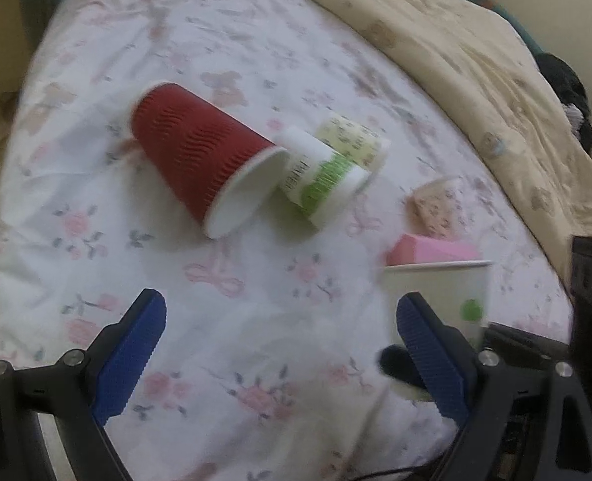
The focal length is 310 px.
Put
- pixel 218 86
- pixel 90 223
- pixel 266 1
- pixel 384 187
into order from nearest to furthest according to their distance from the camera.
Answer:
pixel 90 223
pixel 218 86
pixel 384 187
pixel 266 1

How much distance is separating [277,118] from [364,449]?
34.8cm

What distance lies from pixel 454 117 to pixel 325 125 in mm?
338

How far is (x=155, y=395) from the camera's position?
0.175 meters

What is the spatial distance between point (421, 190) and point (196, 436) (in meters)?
0.336

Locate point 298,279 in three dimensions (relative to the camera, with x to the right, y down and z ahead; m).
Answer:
(0.003, 0.035, 0.269)

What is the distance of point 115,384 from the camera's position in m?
0.072

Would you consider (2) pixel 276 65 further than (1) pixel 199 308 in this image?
Yes

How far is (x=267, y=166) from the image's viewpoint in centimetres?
22.7

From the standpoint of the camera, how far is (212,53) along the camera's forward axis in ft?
1.050

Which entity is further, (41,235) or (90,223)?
(90,223)

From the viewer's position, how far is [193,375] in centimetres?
19.5

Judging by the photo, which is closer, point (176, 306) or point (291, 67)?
point (176, 306)

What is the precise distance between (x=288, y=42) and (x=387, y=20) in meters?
0.212

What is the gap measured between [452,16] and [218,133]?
2.991 feet

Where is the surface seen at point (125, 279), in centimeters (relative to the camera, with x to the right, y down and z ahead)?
(-12.3, 3.1, 19.5)

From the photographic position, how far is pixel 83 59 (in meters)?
0.223

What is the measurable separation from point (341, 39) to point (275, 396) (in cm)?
54.0

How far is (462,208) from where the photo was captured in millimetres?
320

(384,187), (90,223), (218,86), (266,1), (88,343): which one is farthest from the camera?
(266,1)

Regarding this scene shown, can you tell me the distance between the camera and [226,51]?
33.2 centimetres

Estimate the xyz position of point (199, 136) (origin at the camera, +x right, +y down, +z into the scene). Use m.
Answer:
(-0.066, -0.070, 0.193)

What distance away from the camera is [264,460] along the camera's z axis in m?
0.185
